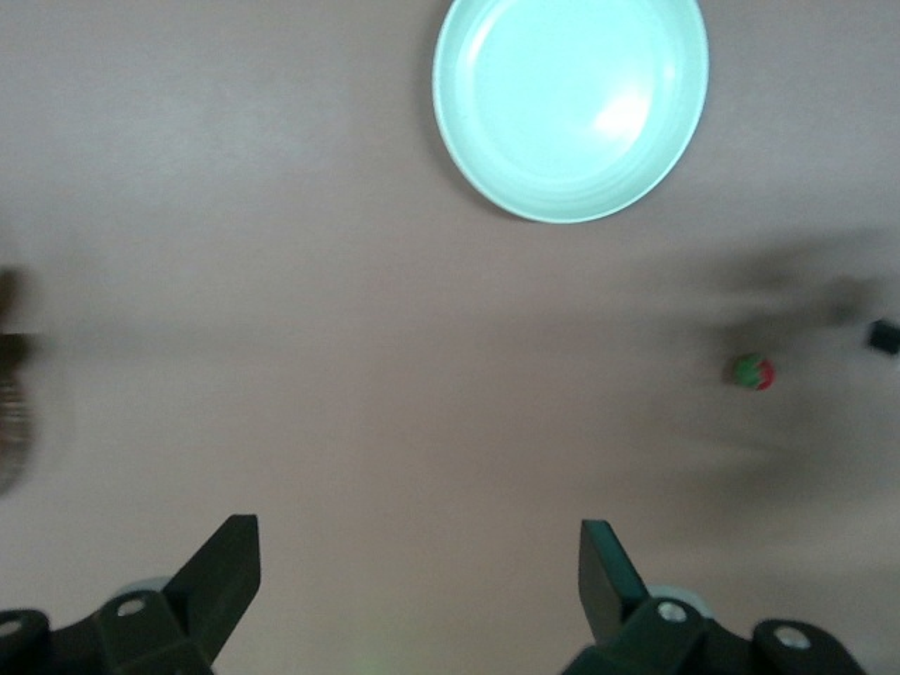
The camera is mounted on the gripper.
> Fingertip proximity: the plate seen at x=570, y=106 or the berry?
The plate
